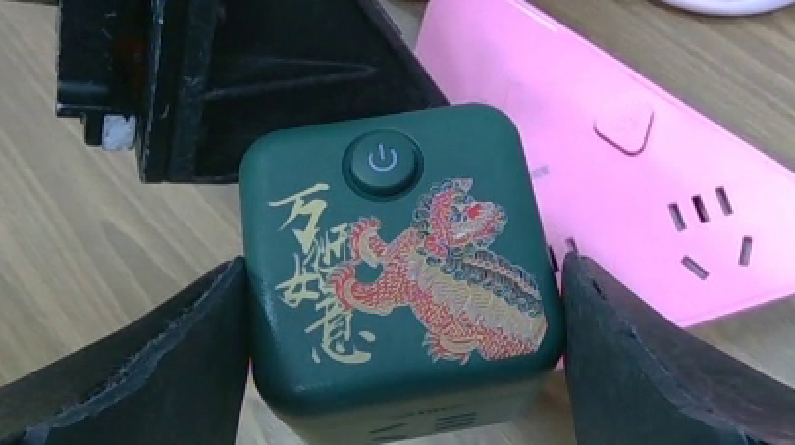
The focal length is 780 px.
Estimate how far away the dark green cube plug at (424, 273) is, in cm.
14.2
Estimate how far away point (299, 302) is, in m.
0.138
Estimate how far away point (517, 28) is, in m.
0.227
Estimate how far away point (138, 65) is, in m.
0.164
